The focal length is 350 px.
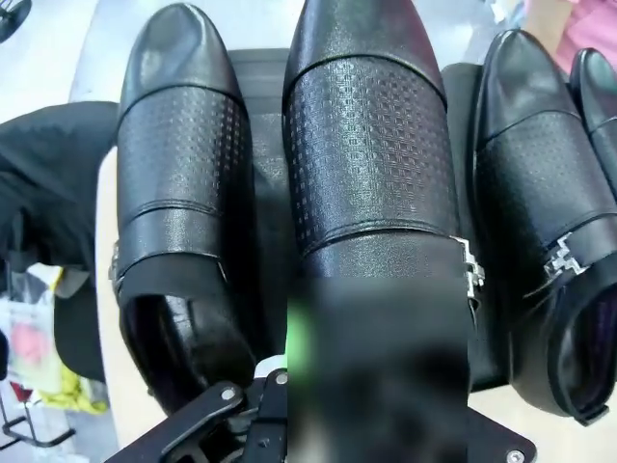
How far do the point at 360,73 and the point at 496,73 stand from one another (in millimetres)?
139

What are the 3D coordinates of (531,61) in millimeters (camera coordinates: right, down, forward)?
(150, -118, 181)

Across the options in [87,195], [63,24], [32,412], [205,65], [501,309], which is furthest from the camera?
[63,24]

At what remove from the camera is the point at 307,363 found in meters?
0.102

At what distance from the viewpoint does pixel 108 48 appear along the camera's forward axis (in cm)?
121.4

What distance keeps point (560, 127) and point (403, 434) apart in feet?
0.672

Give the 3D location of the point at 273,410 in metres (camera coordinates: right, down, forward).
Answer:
(-0.011, 0.052, 0.096)

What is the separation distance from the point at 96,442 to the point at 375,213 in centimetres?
167.8

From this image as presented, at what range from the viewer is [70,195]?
54.0 cm

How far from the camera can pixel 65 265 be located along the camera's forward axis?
703mm

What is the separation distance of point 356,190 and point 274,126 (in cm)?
12.3

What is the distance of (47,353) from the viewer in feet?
3.313

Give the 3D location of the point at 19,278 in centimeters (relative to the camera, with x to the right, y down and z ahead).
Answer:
(-113.5, 16.0, 103.6)

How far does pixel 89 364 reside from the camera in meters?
0.796

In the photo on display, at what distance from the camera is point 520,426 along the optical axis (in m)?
0.301

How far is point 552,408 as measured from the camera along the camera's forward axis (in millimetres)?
173

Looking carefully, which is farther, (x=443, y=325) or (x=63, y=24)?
(x=63, y=24)

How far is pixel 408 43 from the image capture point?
124 mm

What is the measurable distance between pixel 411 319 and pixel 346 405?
0.031m

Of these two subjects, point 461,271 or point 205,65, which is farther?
point 205,65

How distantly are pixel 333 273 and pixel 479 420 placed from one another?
6.4cm

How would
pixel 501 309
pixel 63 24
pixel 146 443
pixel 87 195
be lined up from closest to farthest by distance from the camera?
pixel 146 443 < pixel 501 309 < pixel 87 195 < pixel 63 24

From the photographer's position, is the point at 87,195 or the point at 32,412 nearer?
the point at 87,195
